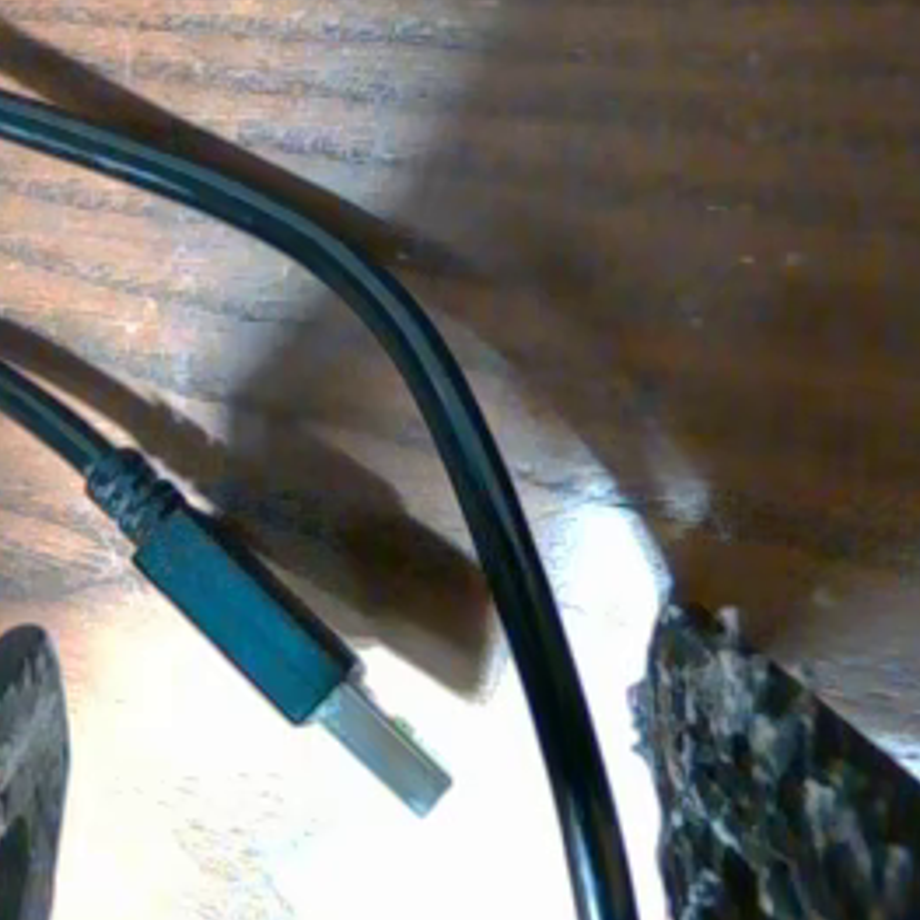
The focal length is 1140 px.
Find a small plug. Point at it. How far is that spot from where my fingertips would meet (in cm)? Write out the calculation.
Where the fingertips would meet: pixel (326, 748), depth ≈ 9.5 cm
Small plug: pixel (264, 631), depth ≈ 10.2 cm
Forward = object depth - fingertip depth = 10.2 - 9.5 = 0.7 cm
Right of the fingertips ≈ -0.6 cm
Down from the fingertips ≈ -0.8 cm
Distance = √(forward² + right² + down²) = √(0.7² + (-0.6)² + (-0.8)²) = 1.2 cm
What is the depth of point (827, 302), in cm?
7.9
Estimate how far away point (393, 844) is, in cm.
11.6
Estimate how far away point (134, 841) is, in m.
0.135
